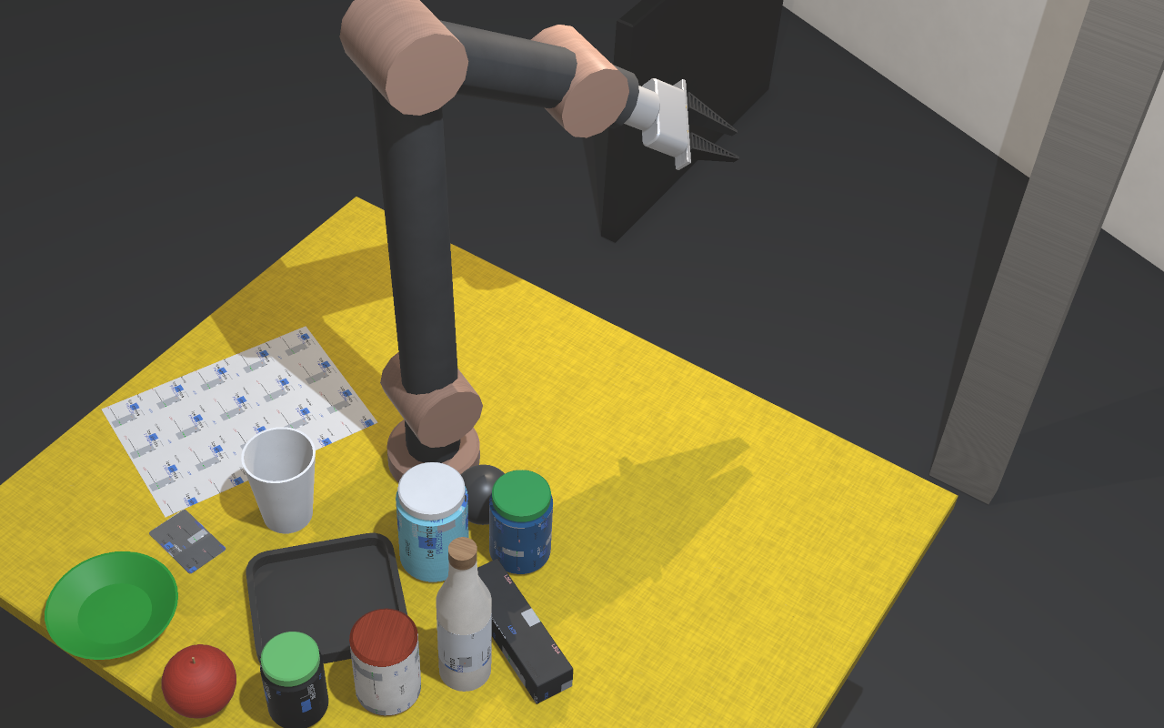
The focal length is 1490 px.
Note to self: check how much farther the cup located at 278,464 is from the camera than point 427,107. Don't use digits.
Answer: thirty-eight centimetres
Estimate, in the real 3D scene, the distance from the can located at 386,662 to point 966,643. Don't use digits.
Answer: one hundred fifty-seven centimetres
What is the distance between the camera and the jar located at 294,680? Don't use digits.
Answer: one hundred fifty-seven centimetres
So how far away from us is point 326,389 in this picture? Don't use digits.
Answer: two hundred centimetres
